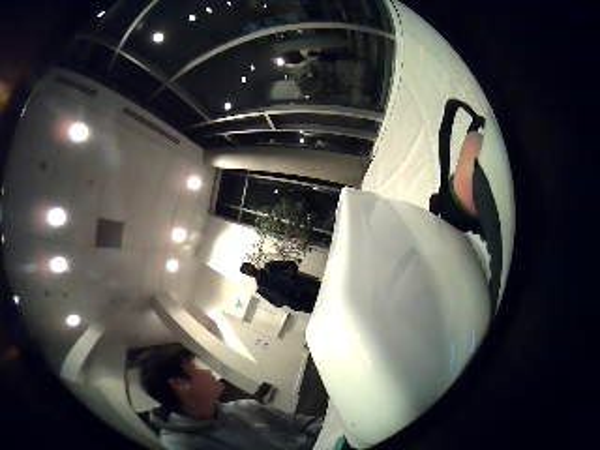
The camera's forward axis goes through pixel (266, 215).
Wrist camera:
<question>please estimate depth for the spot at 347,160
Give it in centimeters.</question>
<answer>199 cm.</answer>
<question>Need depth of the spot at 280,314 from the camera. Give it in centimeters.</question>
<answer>267 cm.</answer>
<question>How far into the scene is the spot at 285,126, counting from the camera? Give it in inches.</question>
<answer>85 in.</answer>
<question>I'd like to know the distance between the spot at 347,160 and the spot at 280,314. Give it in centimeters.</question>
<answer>317 cm.</answer>
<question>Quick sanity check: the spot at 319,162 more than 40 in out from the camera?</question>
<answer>Yes.</answer>
